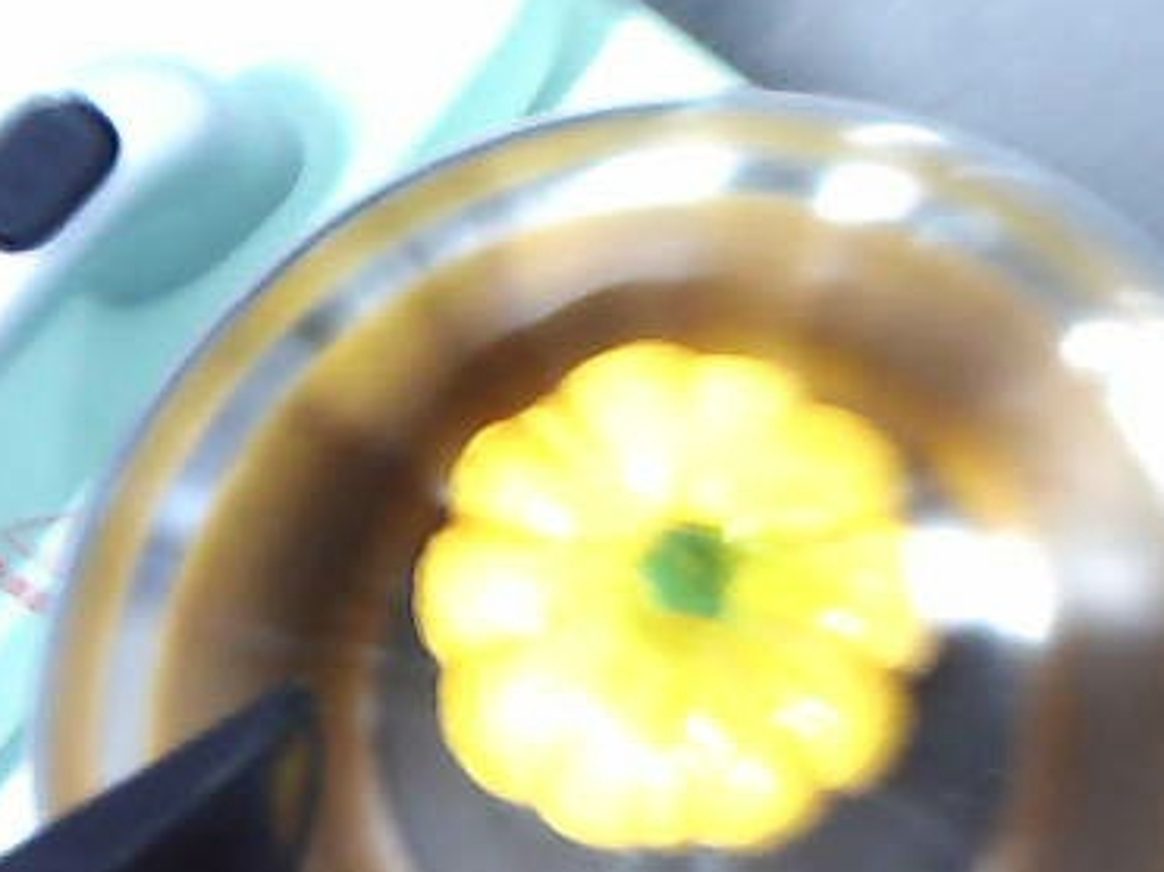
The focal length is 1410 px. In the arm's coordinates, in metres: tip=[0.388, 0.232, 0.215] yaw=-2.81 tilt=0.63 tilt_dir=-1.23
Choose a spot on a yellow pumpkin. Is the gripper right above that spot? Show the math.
Yellow pumpkin: at (669, 591)
Going straight down, the gripper lands at: (765, 739)
Gap right in the image ≈ -0.013 m
Gap up in the image ≈ 0.020 m
Image right, in the arm's axes = (cos(yaw), sin(yaw)) = (cos(-2.81), sin(-2.81)) = (-0.946, -0.326)
Image up, in the arm's axes = (-sin(yaw), cos(yaw)) = (0.326, -0.946)
Move = gap right · image right + gap up · image up = -0.013 · (-0.946, -0.326) + 0.020 · (0.326, -0.946) = (0.019, -0.015) m
Target = tip + move = (0.388, 0.232) + (0.019, -0.015) = (0.407, 0.217) m
Distance to move = √(0.019² + (-0.015)²) = 0.024 m
Lined up (within 0.02 m)? 0.024 ≥ 0.02, so no
